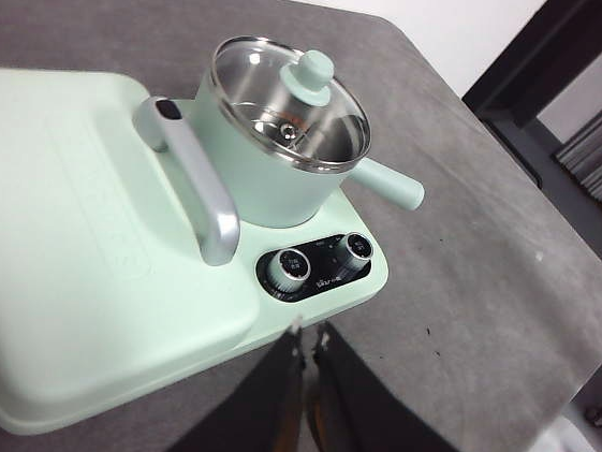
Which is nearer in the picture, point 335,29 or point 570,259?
point 570,259

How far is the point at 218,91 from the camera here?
384mm

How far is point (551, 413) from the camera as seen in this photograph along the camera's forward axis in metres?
0.561

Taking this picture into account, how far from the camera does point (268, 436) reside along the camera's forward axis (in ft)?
0.255

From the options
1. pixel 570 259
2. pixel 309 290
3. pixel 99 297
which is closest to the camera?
pixel 99 297

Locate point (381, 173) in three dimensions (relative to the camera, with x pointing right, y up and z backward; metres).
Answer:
(0.080, 0.052, -0.482)

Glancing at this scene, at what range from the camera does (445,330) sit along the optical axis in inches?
22.21

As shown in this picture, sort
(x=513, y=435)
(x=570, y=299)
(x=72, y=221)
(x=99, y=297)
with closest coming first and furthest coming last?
1. (x=99, y=297)
2. (x=72, y=221)
3. (x=513, y=435)
4. (x=570, y=299)

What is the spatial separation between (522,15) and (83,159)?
1.405 metres

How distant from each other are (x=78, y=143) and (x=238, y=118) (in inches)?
4.64

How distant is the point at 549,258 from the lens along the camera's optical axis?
0.782m

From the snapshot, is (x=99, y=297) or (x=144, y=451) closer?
(x=99, y=297)

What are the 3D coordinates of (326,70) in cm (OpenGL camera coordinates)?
(2.2, 13.0, -40.6)

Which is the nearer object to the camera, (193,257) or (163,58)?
(193,257)

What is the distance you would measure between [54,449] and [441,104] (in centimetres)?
85.4

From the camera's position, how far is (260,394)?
87 millimetres

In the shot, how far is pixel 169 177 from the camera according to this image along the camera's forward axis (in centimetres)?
37.9

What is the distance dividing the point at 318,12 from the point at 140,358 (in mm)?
809

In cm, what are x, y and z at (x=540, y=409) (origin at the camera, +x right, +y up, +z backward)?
(27.4, -21.0, -55.7)

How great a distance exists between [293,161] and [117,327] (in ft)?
0.576

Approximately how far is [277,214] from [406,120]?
18.94 inches

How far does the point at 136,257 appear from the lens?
32.7cm

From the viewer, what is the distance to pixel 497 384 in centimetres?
54.8
